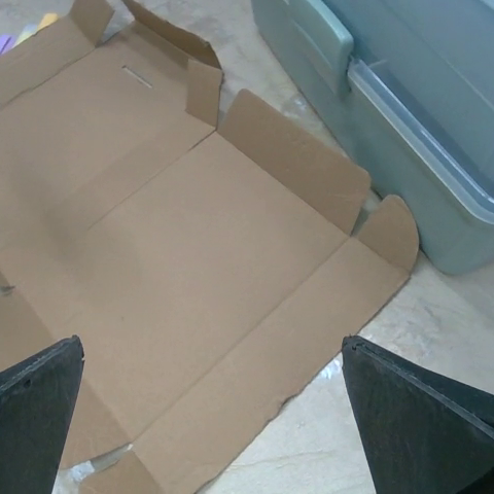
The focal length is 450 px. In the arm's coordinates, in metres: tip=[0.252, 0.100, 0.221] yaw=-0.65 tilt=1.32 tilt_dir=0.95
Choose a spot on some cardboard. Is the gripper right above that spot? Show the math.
Cardboard: pixel (156, 225)
Going straight down, the gripper lands at: (249, 426)
Error right in the image ≈ -0.083 m
Error up in the image ≈ 0.185 m
Image right, in the arm's axes = (cos(yaw), sin(yaw)) = (cos(-0.65), sin(-0.65)) = (0.796, -0.605)
Image up, in the arm's axes = (-sin(yaw), cos(yaw)) = (0.605, 0.796)
Move = error right × image right + error up × image up = -0.083 × (0.796, -0.605) + 0.185 × (0.605, 0.796) = (0.046, 0.197) m
Target = tip + move = (0.252, 0.100) + (0.046, 0.197) = (0.298, 0.297) m
Distance to move = √(0.046² + 0.197²) = 0.202 m
Lined up (within 0.02 m)? 0.202 ≥ 0.02, so no
